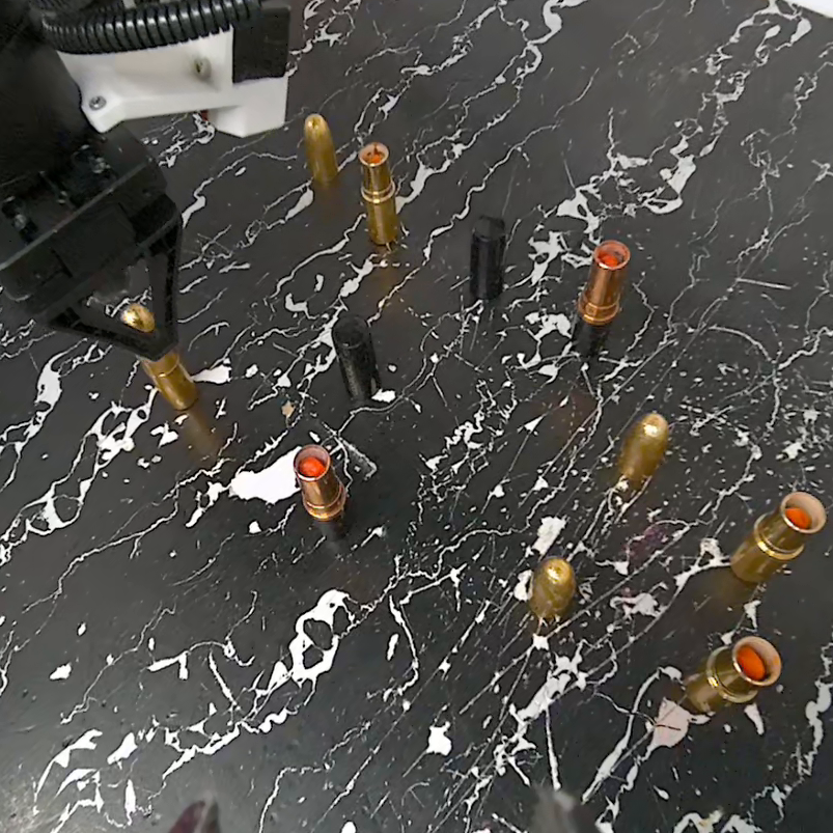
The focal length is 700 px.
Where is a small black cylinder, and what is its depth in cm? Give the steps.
Position in the image: (348, 335)
Endpoints: (346, 319), (370, 398)
Size in pixels = √((370 - 346)² + (398 - 319)²) = 83 px
True size ≈ 4.3 cm
Depth = focal length × true size / size in pixels = 700 × 4.3 / 83 = 36.3 cm
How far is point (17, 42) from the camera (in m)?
0.20
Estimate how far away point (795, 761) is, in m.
0.29
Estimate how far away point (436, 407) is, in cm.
37.7
